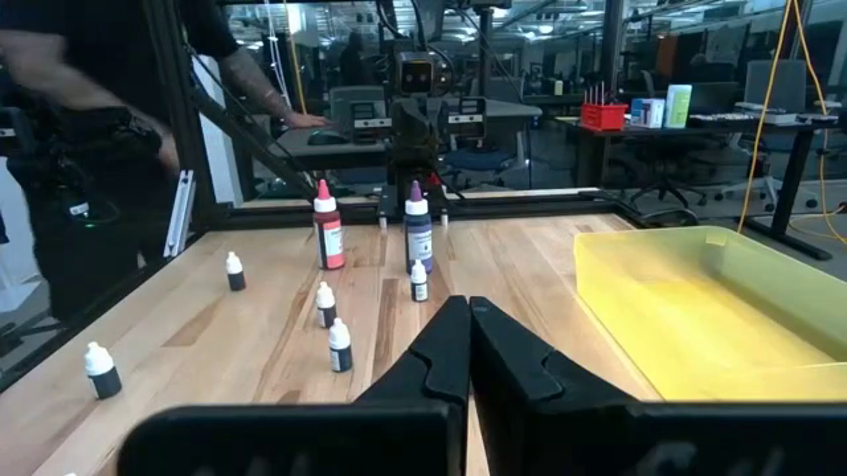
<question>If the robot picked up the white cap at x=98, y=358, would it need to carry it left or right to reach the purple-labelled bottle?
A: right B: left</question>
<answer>A</answer>
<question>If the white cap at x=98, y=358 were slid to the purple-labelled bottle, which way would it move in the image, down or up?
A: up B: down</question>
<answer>A</answer>
